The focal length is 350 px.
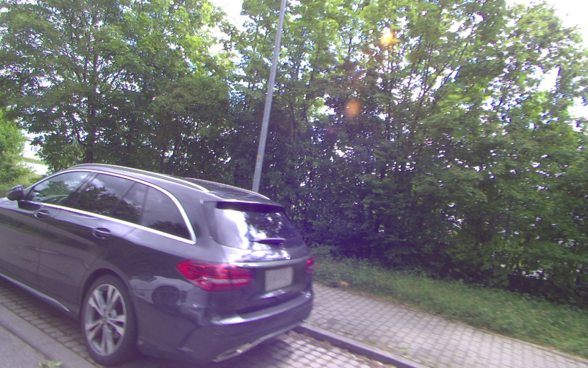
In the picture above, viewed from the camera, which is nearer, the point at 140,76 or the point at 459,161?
the point at 459,161

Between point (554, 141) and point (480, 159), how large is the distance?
1.29m

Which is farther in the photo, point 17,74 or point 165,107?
point 17,74

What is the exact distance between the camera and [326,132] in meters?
7.60

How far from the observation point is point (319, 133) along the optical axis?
7703 millimetres

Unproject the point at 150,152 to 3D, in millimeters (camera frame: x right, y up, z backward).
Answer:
(-4425, 932, -11009)

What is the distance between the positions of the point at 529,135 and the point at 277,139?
5279 mm

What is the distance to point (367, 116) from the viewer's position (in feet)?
30.2

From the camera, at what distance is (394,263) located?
7480 millimetres

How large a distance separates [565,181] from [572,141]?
1.11 m

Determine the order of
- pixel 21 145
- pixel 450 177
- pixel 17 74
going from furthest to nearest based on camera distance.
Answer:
pixel 21 145
pixel 17 74
pixel 450 177

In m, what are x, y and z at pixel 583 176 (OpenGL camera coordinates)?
(4.86, 0.12, -5.86)

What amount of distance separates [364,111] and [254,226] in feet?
17.2

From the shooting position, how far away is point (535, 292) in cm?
708

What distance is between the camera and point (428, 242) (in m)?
7.60

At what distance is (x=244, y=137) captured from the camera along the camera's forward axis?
8.70 meters

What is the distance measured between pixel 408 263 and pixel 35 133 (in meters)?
12.6

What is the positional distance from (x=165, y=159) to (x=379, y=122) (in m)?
7.51

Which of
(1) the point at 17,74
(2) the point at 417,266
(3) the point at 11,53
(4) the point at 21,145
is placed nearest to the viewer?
(2) the point at 417,266

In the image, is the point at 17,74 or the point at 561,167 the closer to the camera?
the point at 561,167

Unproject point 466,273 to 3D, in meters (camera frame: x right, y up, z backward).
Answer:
(3.69, -1.85, -7.48)

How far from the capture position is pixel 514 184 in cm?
638

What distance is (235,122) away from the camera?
29.1 ft
